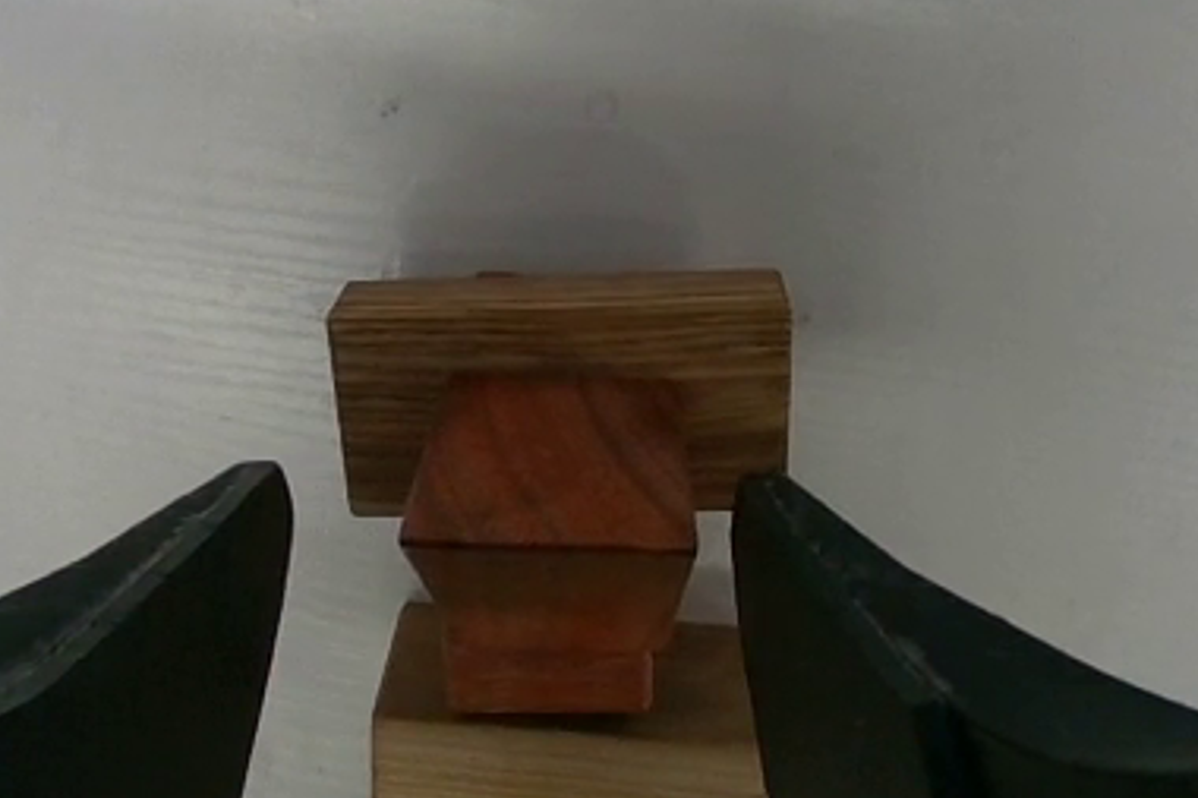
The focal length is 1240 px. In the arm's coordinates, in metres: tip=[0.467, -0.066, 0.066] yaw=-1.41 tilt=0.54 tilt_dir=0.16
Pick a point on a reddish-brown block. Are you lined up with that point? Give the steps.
Reddish-brown block: pixel (543, 525)
Going straight down, the gripper lands at: (509, 494)
Offset right in the image ≈ 0.004 m
Offset up in the image ≈ -0.001 m
Image right, in the arm's axes = (cos(yaw), sin(yaw)) = (cos(-1.41), sin(-1.41)) = (0.160, -0.987)
Image up, in the arm's axes = (-sin(yaw), cos(yaw)) = (0.987, 0.160)
Move = offset right × image right + offset up × image up = 0.004 × (0.160, -0.987) + (-0.001) × (0.987, 0.160) = (0.000, -0.004) m
New position = tip + move = (0.467, -0.066) + (0.000, -0.004) = (0.467, -0.070) m
Length of the move = √(0.000² + (-0.004)²) = 0.004 m
Lined up (within 0.02 m)? 0.004 < 0.02, so yes
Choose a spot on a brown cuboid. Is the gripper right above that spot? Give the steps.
Brown cuboid: pixel (562, 345)
Going straight down, the gripper lands at: (509, 494)
Offset right in the image ≈ 0.006 m
Offset up in the image ≈ 0.015 m
Image right, in the arm's axes = (cos(yaw), sin(yaw)) = (cos(-1.41), sin(-1.41)) = (0.160, -0.987)
Image up, in the arm's axes = (-sin(yaw), cos(yaw)) = (0.987, 0.160)
Move = offset right × image right + offset up × image up = 0.006 × (0.160, -0.987) + 0.015 × (0.987, 0.160) = (0.016, -0.004) m
New position = tip + move = (0.467, -0.066) + (0.016, -0.004) = (0.483, -0.070) m
Length of the move = √(0.016² + (-0.004)²) = 0.016 m
Lined up (within 0.02 m)? 0.016 < 0.02, so yes
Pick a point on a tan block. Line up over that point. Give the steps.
Tan block: pixel (569, 780)
Going straight down, the gripper lands at: (509, 494)
Offset right in the image ≈ 0.007 m
Offset up in the image ≈ -0.054 m
Image right, in the arm's axes = (cos(yaw), sin(yaw)) = (cos(-1.41), sin(-1.41)) = (0.160, -0.987)
Image up, in the arm's axes = (-sin(yaw), cos(yaw)) = (0.987, 0.160)
Move = offset right × image right + offset up × image up = 0.007 × (0.160, -0.987) + (-0.054) × (0.987, 0.160) = (-0.052, -0.016) m
New position = tip + move = (0.467, -0.066) + (-0.052, -0.016) = (0.415, -0.082) m
Length of the move = √((-0.052)² + (-0.016)²) = 0.054 m
Lined up before the move (within 0.02 m)? 0.054 ≥ 0.02, so no
